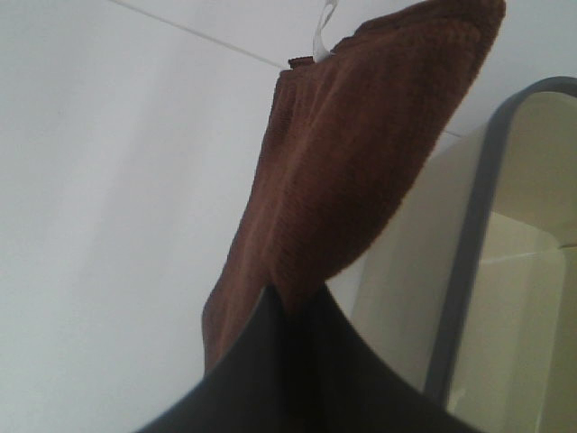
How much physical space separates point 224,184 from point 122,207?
0.310ft

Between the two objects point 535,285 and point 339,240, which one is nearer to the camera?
point 339,240

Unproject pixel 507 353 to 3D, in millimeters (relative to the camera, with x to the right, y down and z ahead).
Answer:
(219, 152, 456)

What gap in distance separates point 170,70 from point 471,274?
335 mm

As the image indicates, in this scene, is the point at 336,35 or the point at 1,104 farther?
the point at 336,35

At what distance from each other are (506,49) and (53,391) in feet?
1.88

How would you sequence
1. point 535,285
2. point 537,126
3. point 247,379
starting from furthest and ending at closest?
point 535,285
point 537,126
point 247,379

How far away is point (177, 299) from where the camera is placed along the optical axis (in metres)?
0.41

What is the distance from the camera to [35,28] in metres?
0.43

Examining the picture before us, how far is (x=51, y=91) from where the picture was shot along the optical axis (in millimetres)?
419

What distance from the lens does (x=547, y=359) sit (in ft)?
1.52

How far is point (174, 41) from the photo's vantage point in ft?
1.48

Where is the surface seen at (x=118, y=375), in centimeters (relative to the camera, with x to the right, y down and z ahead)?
(-14.4, 14.8, 38.6)

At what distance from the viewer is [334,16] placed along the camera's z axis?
1.602 feet

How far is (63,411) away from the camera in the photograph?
0.37m

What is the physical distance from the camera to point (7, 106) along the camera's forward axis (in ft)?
1.34

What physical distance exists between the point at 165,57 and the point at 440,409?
1.447ft
